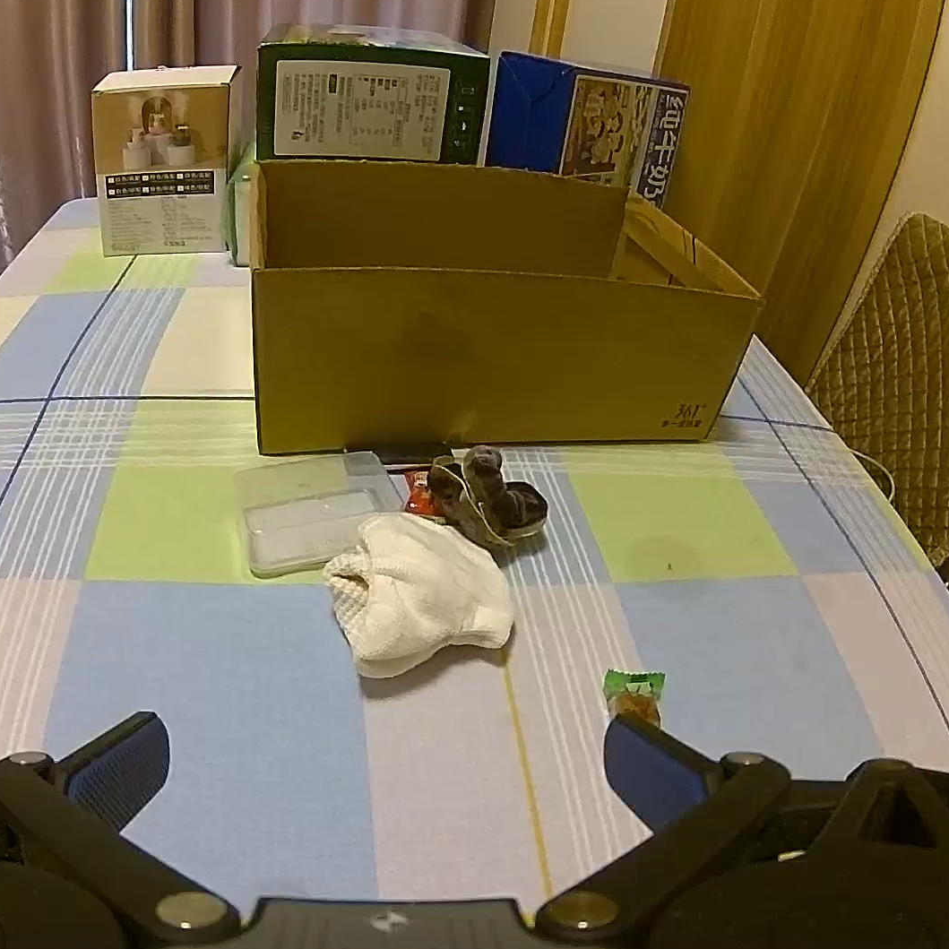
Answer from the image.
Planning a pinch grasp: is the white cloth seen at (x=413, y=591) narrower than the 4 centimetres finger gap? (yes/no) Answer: No
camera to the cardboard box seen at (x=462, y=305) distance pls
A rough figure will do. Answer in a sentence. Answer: The distance between the lens and the cardboard box seen at (x=462, y=305) is 35 centimetres.
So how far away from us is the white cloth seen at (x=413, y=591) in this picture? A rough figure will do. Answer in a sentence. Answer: The z-distance from the camera to the white cloth seen at (x=413, y=591) is 29 centimetres.
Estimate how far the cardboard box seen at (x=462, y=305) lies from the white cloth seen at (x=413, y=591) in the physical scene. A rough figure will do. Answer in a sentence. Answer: The segment joining the white cloth seen at (x=413, y=591) and the cardboard box seen at (x=462, y=305) has a length of 17 centimetres.
